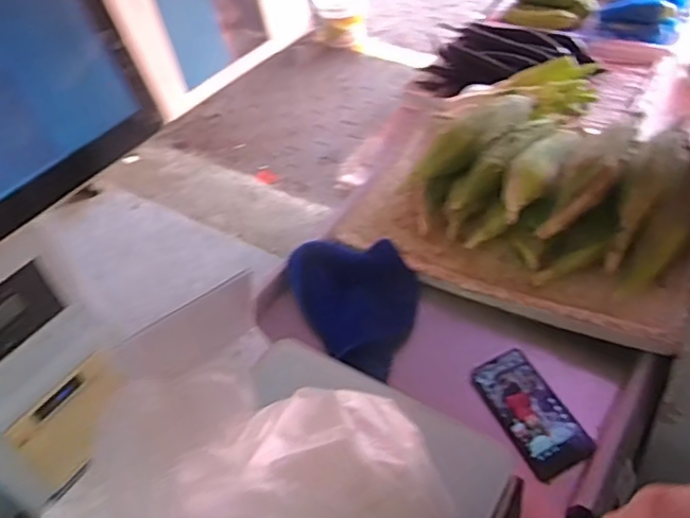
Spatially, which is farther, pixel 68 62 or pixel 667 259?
pixel 667 259

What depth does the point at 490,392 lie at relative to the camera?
78.9 cm

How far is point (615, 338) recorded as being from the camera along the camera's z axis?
770 mm

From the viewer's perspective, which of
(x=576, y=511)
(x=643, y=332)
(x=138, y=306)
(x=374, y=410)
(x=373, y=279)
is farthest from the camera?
(x=138, y=306)

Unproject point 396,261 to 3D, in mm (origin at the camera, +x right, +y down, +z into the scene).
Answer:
(77, 3, 917)

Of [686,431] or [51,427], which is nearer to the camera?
[51,427]

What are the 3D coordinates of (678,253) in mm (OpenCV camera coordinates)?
(462, -8, 829)

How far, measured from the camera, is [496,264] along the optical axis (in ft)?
2.99

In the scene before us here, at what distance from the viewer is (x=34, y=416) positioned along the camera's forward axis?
52.9cm

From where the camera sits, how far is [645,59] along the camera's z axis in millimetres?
1541

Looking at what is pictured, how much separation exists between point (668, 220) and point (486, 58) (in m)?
0.87

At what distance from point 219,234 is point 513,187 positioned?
1.78 m

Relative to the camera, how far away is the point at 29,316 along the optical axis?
0.54 meters

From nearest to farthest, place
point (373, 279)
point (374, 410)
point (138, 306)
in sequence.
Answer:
point (374, 410), point (373, 279), point (138, 306)

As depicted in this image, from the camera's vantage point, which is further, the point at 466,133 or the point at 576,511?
the point at 466,133

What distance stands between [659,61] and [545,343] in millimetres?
1091

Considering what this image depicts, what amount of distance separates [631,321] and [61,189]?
0.67 m

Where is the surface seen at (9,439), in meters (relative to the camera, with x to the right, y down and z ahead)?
(-0.257, 0.138, 0.522)

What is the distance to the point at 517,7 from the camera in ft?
6.55

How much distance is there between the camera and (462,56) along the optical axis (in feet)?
5.20

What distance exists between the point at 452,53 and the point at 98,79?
1.30 meters

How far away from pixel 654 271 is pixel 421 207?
36.3 centimetres

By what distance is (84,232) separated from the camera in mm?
2292
